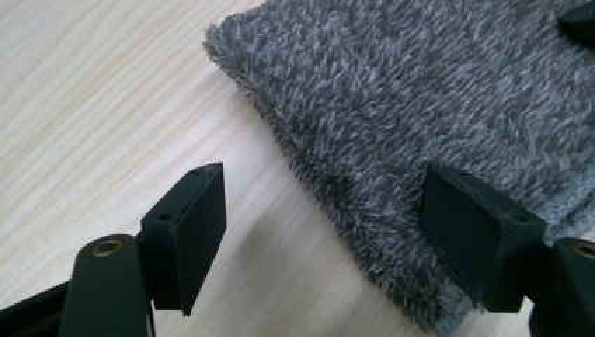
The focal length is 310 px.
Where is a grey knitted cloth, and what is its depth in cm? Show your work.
Position in the image: (389, 84)
Endpoints: (314, 191), (555, 19)
Size in the image = √((555 - 314)² + (191 - 19)²) = 296 px
True size ≈ 11.9 cm
Depth = focal length × true size / size in the image = 310 × 11.9 / 296 = 12.5 cm
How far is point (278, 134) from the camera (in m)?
0.127
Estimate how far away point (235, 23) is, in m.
0.124
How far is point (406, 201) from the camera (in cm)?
9.3
